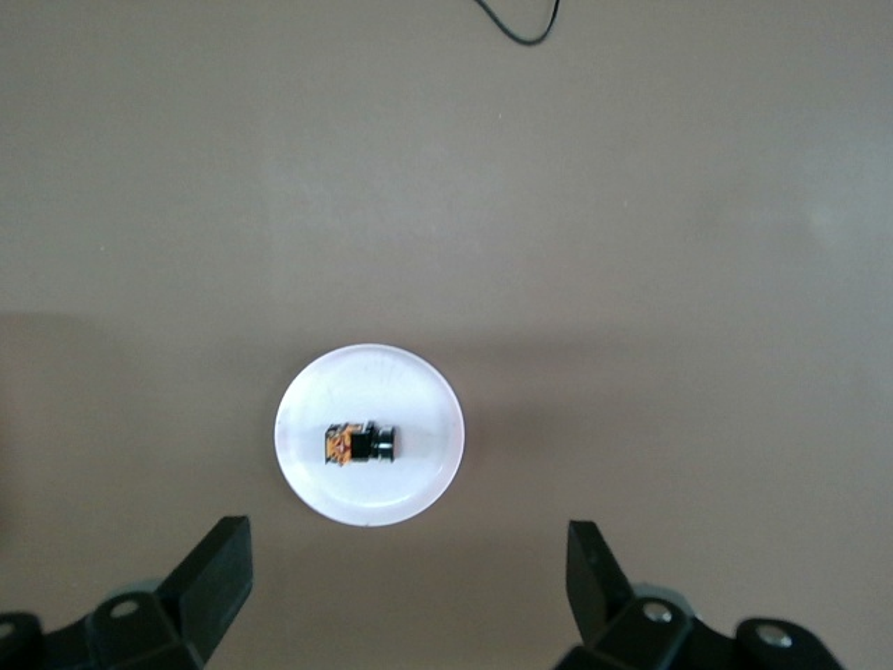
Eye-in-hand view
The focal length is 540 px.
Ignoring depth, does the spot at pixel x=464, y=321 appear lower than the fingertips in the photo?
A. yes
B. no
B
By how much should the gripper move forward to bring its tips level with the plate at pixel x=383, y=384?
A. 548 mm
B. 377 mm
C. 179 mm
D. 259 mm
B
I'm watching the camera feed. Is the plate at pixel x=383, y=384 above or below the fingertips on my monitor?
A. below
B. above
B
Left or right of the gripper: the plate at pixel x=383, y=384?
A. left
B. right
A
